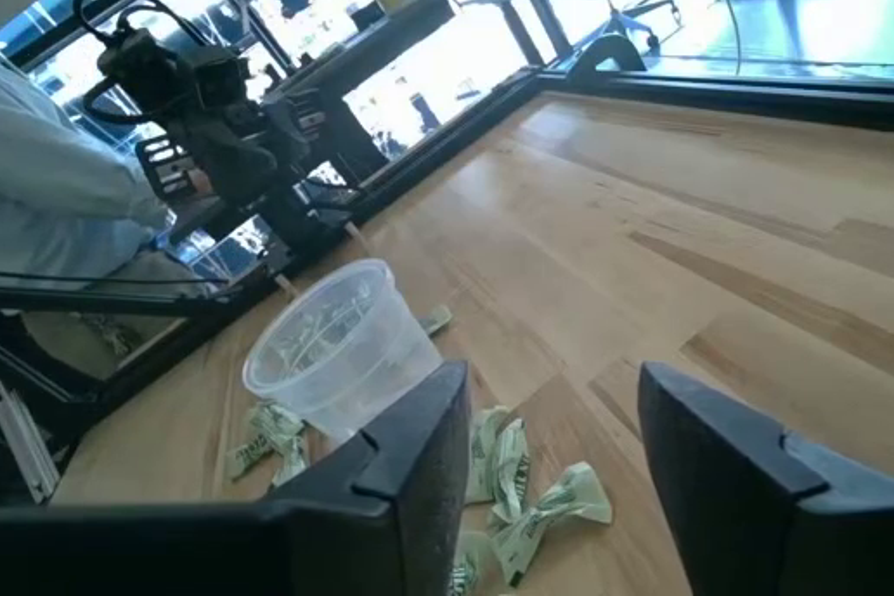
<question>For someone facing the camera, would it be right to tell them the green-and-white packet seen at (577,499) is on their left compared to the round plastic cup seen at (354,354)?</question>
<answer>yes</answer>
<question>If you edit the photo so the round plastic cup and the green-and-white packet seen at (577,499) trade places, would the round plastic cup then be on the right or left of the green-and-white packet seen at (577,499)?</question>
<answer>right</answer>
